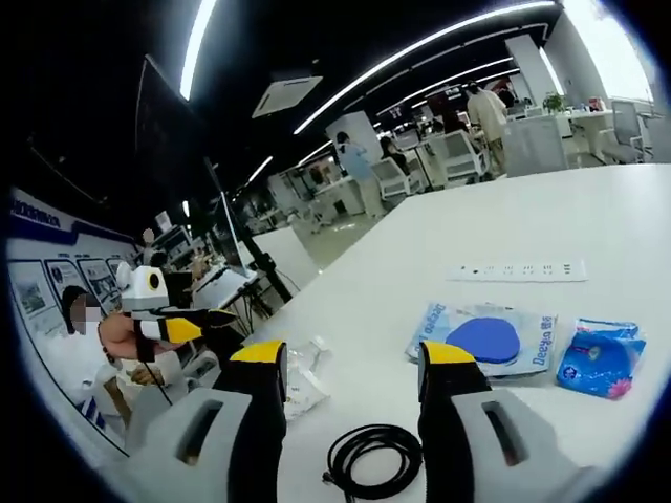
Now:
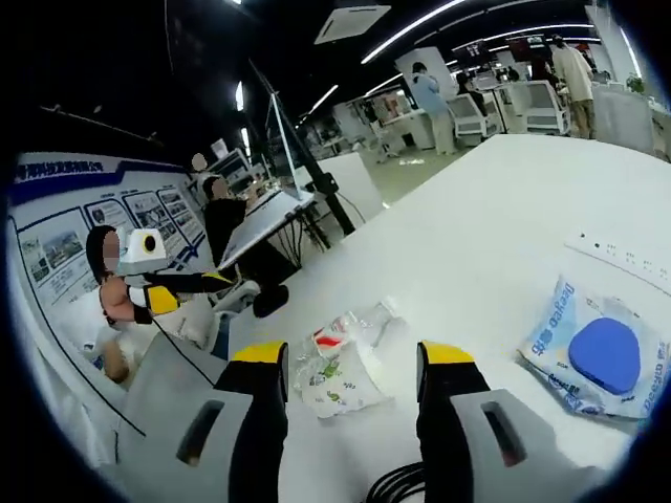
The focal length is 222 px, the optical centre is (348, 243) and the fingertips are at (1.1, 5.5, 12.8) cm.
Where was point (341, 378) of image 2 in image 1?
[290, 385]
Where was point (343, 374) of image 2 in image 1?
[290, 384]
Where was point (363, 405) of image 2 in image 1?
[310, 403]
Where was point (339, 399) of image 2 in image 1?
[291, 400]
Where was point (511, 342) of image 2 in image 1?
[402, 349]
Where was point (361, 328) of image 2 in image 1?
[299, 358]
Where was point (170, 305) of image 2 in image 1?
[189, 334]
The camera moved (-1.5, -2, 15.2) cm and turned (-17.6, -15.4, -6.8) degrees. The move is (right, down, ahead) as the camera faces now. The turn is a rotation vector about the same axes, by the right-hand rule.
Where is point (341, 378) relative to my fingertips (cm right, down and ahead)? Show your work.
In image 1: (290, 385)
Lens distortion: too large to triangulate
Depth by eye ≈ 18.5 cm
Right of the camera ≈ -0.7 cm
Down from the camera ≈ 13.1 cm
Offset = (right, down, depth) - fingertips = (-0.7, 13.1, 18.5) - (1.1, 5.5, 12.8) = (-1.8, 7.6, 5.7) cm
Would the fingertips close on that exact spot? no
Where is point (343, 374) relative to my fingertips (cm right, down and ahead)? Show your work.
In image 1: (290, 384)
Lens distortion: too large to triangulate
Depth by eye ≈ 18.6 cm
Right of the camera ≈ -0.5 cm
Down from the camera ≈ 12.6 cm
Offset = (right, down, depth) - fingertips = (-0.5, 12.6, 18.6) - (1.1, 5.5, 12.8) = (-1.6, 7.1, 5.8) cm
Would the fingertips close on that exact spot? no
